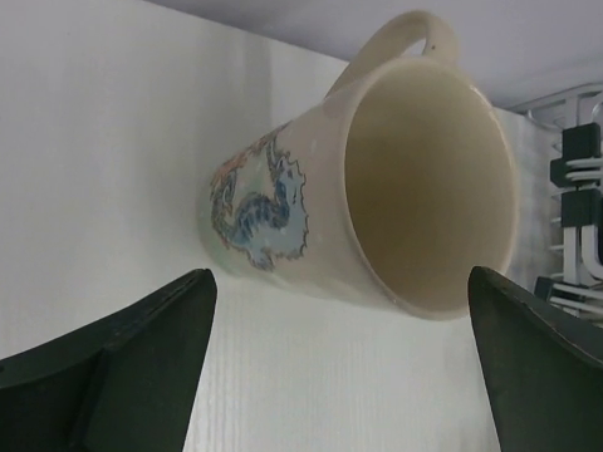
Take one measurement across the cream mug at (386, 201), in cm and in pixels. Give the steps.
True size ≈ 10.9 cm
Edges: (286, 288), (493, 110)
Size in the image = √((493 − 286)² + (288 − 110)²) = 273 px
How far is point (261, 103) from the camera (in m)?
0.290
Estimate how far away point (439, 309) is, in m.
0.169
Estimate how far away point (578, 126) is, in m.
0.408
